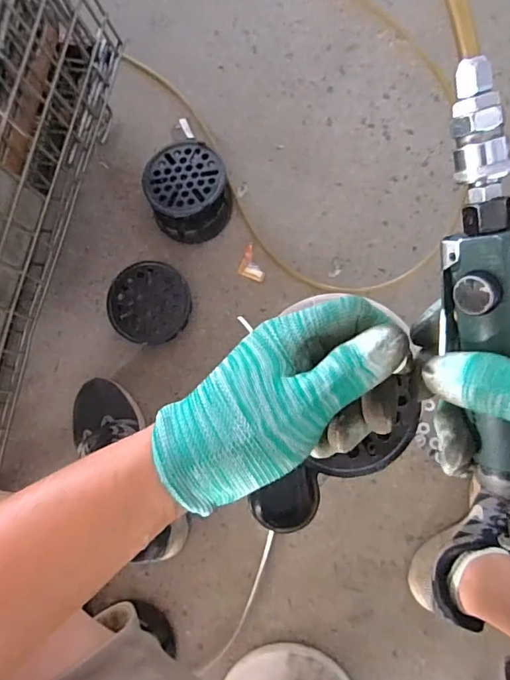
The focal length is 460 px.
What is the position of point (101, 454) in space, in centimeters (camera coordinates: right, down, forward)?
(-7.7, 5.7, 23.0)

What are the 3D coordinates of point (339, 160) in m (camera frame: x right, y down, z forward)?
(0.140, -0.298, 0.761)

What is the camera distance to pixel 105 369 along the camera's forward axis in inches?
29.93

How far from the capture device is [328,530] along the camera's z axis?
2.291 feet

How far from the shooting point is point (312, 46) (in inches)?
30.98

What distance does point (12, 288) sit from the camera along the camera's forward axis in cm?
55.0

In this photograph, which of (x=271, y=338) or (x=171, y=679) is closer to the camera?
(x=271, y=338)

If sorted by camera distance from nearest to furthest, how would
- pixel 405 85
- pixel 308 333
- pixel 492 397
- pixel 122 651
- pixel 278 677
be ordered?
1. pixel 492 397
2. pixel 308 333
3. pixel 122 651
4. pixel 278 677
5. pixel 405 85

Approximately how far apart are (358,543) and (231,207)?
0.570 meters

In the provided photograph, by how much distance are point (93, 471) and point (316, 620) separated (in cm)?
60.3

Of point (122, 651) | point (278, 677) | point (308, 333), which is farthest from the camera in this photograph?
point (278, 677)

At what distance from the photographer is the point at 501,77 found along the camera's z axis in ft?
2.528

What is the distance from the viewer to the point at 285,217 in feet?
2.511

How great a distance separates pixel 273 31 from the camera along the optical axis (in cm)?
80.3

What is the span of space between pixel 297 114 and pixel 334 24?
16.6 centimetres

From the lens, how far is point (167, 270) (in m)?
0.736

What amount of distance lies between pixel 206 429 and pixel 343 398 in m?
0.069

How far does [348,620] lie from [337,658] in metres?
0.055

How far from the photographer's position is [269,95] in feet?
2.605

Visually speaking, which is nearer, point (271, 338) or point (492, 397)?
point (492, 397)

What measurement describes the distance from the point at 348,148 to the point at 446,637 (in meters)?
0.756

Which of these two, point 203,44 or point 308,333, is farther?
point 203,44

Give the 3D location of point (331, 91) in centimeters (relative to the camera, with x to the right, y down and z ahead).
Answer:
(13.0, -42.3, 78.1)
